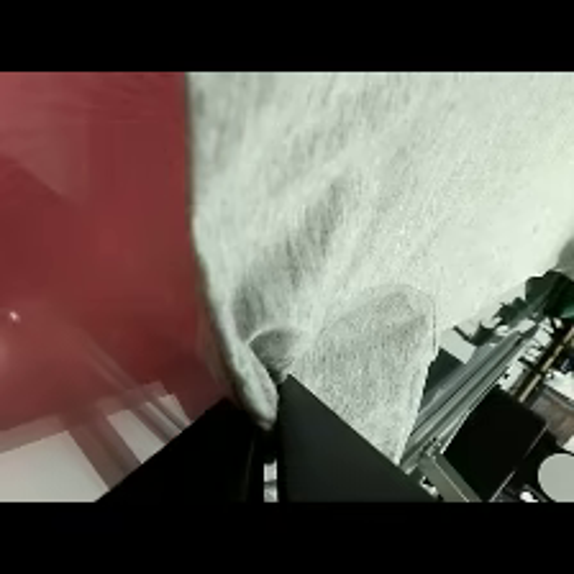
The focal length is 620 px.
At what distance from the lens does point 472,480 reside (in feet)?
2.292

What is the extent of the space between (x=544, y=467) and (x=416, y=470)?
7.34 inches

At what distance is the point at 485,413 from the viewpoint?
69.2cm

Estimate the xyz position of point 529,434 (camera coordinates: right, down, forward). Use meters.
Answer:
(0.286, 0.150, 0.672)

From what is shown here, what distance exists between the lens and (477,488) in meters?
0.694

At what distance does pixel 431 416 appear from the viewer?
57.0 cm

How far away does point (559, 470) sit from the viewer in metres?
0.657

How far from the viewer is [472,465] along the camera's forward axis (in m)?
0.700

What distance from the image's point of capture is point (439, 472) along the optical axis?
1.812ft

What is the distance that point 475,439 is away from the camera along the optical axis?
0.696 metres

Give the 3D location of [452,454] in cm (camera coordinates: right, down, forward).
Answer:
(21.5, 18.4, 71.6)

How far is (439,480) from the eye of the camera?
1.812 feet

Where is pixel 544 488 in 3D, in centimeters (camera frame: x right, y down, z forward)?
(29.6, 20.5, 65.8)
